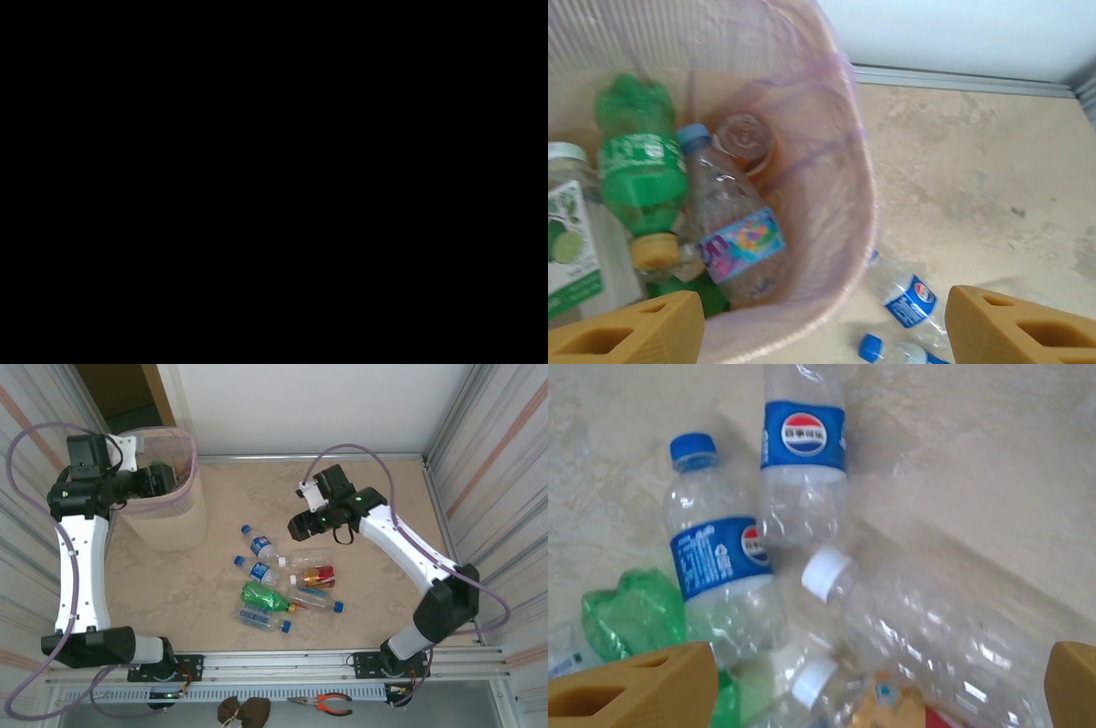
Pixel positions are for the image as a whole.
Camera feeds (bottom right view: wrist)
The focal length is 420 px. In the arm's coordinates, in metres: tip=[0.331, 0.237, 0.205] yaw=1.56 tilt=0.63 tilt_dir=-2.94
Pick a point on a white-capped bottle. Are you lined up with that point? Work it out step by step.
White-capped bottle: pixel (945, 650)
Spot straight below the gripper: (920, 607)
Error right in the image ~ 0.013 m
Error up in the image ~ -0.022 m
Image right, in the arm's axes = (cos(yaw), sin(yaw)) = (cos(1.56), sin(1.56)) = (0.011, 1.000)
Image up, in the arm's axes = (-sin(yaw), cos(yaw)) = (-1.000, 0.011)
Move = error right * image right + error up * image up = 0.013 * (0.011, 1.000) + (-0.022) * (-1.000, 0.011) = (0.022, 0.013) m
Target = tip + move = (0.331, 0.237) + (0.022, 0.013) = (0.353, 0.250) m
Distance to move = sqrt(0.022**2 + 0.013**2) = 0.026 m
Lined up (within 0.02 m)? 0.026 >= 0.02, so no
